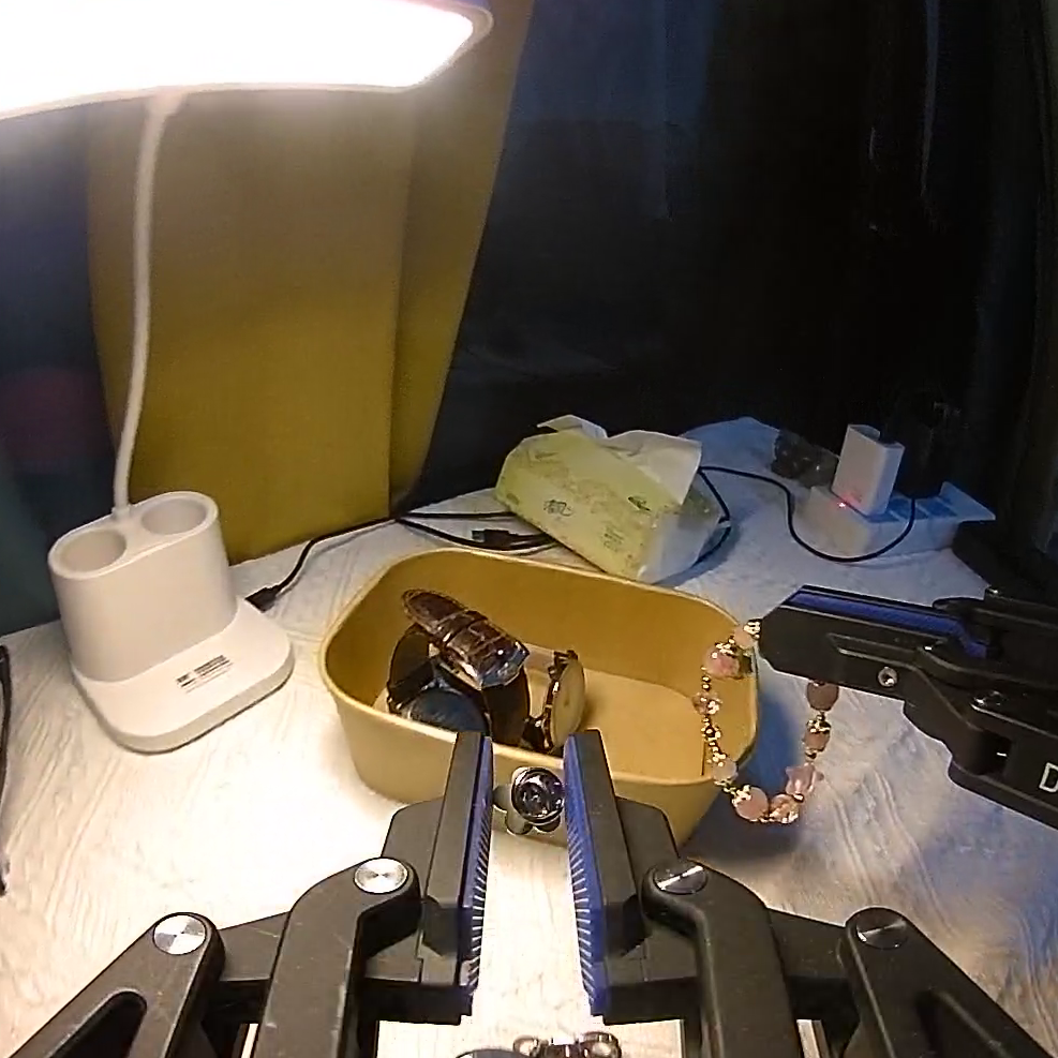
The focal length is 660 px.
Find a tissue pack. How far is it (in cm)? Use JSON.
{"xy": [604, 503], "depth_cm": 37.3}
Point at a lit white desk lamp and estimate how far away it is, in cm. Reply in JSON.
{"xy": [169, 637], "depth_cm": 28.1}
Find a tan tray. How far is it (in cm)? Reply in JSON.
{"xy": [684, 626], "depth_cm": 29.4}
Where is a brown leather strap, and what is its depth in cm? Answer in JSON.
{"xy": [464, 642], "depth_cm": 21.7}
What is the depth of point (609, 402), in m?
0.591
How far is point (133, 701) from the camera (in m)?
0.258
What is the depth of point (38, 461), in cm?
27.7
